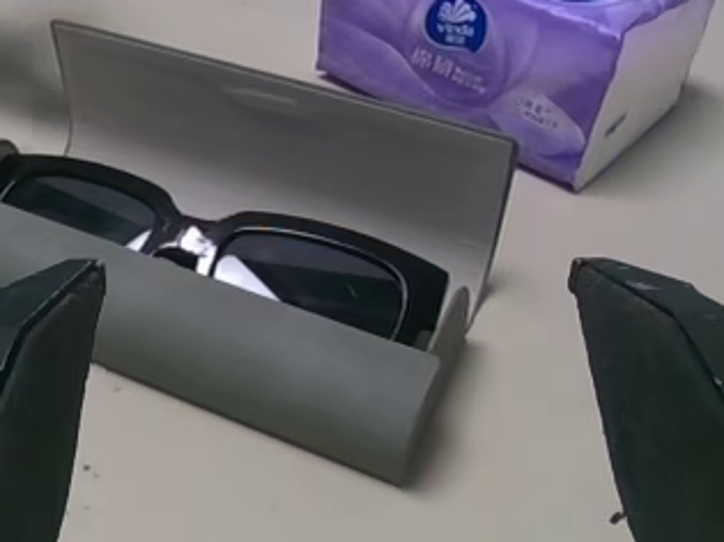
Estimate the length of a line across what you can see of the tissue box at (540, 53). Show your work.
True size ≈ 14.1 cm
Endpoints: (323, 9), (681, 83)
Size in pixels = √((681 − 323)² + (83 − 9)²) = 366 px
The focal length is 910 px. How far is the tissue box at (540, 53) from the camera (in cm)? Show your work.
Distance = focal length × true size / size in pixels = 910 × 14.1 / 366 = 35.1 cm
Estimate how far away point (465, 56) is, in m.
0.326
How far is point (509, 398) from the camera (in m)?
0.244
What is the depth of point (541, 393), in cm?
24.6
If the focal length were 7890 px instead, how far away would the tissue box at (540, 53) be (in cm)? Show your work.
Distance = focal length × true size / size in pixels = 7890 × 14.1 / 366 = 304.0 cm
